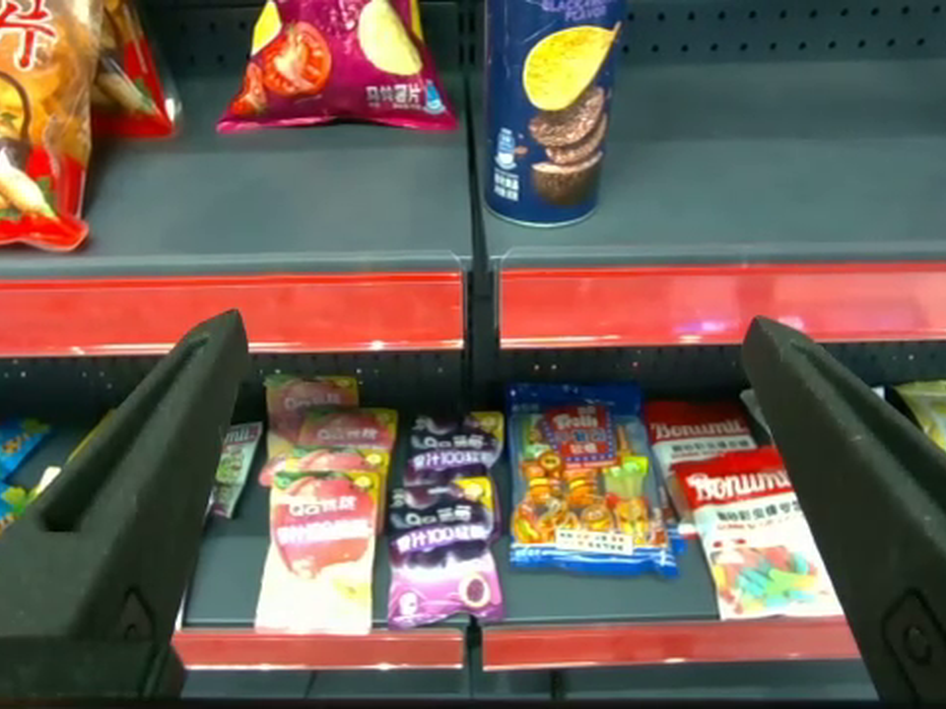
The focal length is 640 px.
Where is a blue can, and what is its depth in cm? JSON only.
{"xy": [550, 36], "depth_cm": 28.6}
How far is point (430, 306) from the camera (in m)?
0.324
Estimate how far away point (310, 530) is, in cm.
65.0
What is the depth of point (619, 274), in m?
0.315
